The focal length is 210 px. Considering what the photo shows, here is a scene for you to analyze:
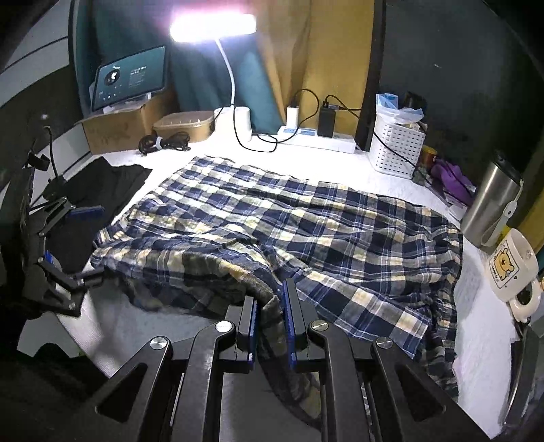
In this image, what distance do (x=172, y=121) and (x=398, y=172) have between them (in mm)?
558

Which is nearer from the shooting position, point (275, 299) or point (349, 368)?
point (349, 368)

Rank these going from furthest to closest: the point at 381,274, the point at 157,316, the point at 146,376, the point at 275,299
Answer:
1. the point at 381,274
2. the point at 157,316
3. the point at 275,299
4. the point at 146,376

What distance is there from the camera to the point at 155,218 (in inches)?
10.34

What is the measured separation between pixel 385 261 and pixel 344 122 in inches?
14.62

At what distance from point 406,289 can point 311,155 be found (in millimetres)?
338

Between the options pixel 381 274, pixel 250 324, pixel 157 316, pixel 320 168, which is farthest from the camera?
pixel 320 168

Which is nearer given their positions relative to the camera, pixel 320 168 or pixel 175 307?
pixel 175 307

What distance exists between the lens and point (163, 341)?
6.5cm

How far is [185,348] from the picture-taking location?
0.068 m

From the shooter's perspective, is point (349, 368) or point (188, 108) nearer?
point (349, 368)

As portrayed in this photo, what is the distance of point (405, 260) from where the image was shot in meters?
0.213

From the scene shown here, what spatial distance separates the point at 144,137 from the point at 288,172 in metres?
0.388

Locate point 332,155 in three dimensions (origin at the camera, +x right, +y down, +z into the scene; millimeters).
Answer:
(138, -170, 428)

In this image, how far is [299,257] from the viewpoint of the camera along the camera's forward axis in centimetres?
22.6

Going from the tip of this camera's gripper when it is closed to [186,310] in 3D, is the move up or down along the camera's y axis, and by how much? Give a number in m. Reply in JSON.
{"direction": "down", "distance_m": 0.039}

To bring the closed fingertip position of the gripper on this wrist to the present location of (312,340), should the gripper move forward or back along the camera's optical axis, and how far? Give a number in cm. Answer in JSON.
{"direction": "back", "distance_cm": 5.6}

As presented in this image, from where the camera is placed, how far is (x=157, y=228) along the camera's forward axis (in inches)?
10.04

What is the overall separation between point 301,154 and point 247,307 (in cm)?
39.9

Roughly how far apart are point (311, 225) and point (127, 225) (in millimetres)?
262

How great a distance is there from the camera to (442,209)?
305 millimetres

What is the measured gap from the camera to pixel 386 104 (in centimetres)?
30.3

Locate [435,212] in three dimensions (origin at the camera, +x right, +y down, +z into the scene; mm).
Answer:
(253, -31, 247)

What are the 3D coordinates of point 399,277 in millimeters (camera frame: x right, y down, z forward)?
(134, 47, 184)

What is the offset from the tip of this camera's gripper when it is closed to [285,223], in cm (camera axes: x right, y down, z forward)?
(1.8, -4.8, 14.0)

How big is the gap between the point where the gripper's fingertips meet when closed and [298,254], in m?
0.104

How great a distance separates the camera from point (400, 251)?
225mm
